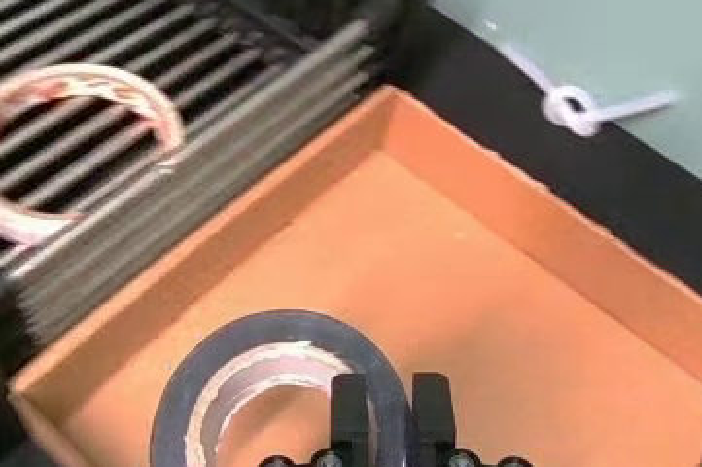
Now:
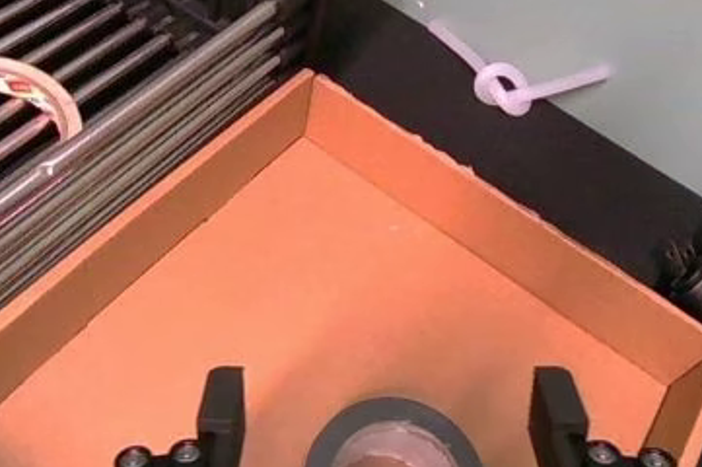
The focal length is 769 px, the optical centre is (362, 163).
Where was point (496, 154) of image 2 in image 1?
[566, 173]
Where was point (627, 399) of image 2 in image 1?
[688, 413]
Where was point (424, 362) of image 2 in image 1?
[494, 366]
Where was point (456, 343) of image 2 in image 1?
[524, 349]
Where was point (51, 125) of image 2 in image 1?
[151, 130]
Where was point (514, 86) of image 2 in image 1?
[583, 108]
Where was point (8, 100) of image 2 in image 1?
[112, 105]
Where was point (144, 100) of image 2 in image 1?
[248, 109]
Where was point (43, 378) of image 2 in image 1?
[143, 362]
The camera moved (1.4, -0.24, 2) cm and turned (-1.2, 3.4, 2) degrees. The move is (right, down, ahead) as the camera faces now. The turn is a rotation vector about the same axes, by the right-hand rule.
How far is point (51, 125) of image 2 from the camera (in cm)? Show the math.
In image 1: (151, 130)
Lens distortion: small
Without the rotation = (151, 130) rotated by (1.2, -3.4, -2) degrees = (99, 121)
Parallax in x = 99 - 51 = 48 px
Pixels from centre = 99 - 362 = -263 px
Depth = (focal length * move right - pixels from centre * move ahead) / parallax = (769 * 1.4 - (-263) * 2) / 48 = (1076.6 - (-526)) / 48 = 1602.6 / 48 = 33.4 cm
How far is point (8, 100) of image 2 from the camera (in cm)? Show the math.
In image 1: (112, 105)
Lens distortion: small
Without the rotation = (112, 105) rotated by (1.2, -3.4, -2) degrees = (58, 97)
Parallax in x = 58 - 8 = 50 px
Pixels from centre = 58 - 362 = -304 px
Depth = (focal length * move right - pixels from centre * move ahead) / parallax = (769 * 1.4 - (-304) * 2) / 50 = (1076.6 - (-608)) / 50 = 1684.6 / 50 = 33.7 cm
